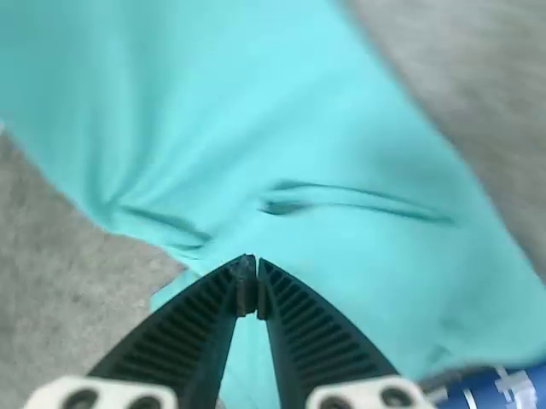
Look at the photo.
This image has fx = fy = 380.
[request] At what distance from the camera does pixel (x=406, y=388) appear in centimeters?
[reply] Estimated at 7.5cm.
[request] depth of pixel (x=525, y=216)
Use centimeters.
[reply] About 21.1cm from the camera.
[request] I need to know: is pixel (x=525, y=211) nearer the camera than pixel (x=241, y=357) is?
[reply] Yes.
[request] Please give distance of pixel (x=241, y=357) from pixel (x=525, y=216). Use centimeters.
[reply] ~18.6cm
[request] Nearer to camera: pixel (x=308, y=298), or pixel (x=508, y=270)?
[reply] Pixel (x=308, y=298), it seems.
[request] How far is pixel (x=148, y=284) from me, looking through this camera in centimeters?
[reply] About 22.3cm.
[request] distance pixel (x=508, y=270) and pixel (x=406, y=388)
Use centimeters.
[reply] 18.4cm or so.
